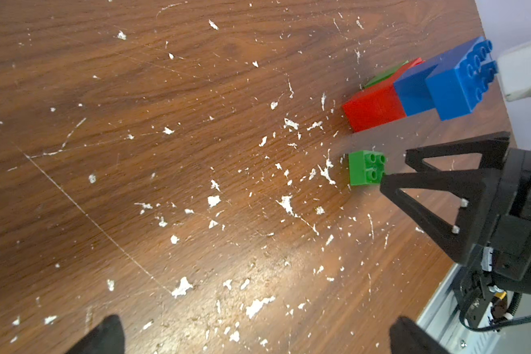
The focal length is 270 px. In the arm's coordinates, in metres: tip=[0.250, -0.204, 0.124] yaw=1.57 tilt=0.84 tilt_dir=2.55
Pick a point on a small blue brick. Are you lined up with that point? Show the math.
Small blue brick: pixel (459, 80)
Spot straight below the gripper: (172, 265)
Offset right in the image ≈ 0.154 m
Offset up in the image ≈ 0.114 m
Image right, in the arm's axes = (cos(yaw), sin(yaw)) = (cos(1.57), sin(1.57)) = (0.001, 1.000)
Image up, in the arm's axes = (-sin(yaw), cos(yaw)) = (-1.000, 0.001)
Move = offset right × image right + offset up × image up = 0.154 × (0.001, 1.000) + 0.114 × (-1.000, 0.001) = (-0.114, 0.154) m
Goal = tip + move = (0.250, -0.204) + (-0.114, 0.154) = (0.136, -0.050) m
Distance to move = √((-0.114)² + 0.154²) = 0.192 m
Lined up (within 0.02 m)? 0.192 ≥ 0.02, so no
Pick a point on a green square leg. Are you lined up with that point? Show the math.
Green square leg: pixel (365, 161)
Spot straight below the gripper: (172, 265)
Offset right in the image ≈ 0.182 m
Offset up in the image ≈ 0.080 m
Image right, in the arm's axes = (cos(yaw), sin(yaw)) = (cos(1.57), sin(1.57)) = (0.001, 1.000)
Image up, in the arm's axes = (-sin(yaw), cos(yaw)) = (-1.000, 0.001)
Move = offset right × image right + offset up × image up = 0.182 × (0.001, 1.000) + 0.080 × (-1.000, 0.001) = (-0.080, 0.182) m
Goal = tip + move = (0.250, -0.204) + (-0.080, 0.182) = (0.170, -0.022) m
Distance to move = √((-0.080)² + 0.182²) = 0.199 m
Lined up (within 0.02 m)? 0.199 ≥ 0.02, so no
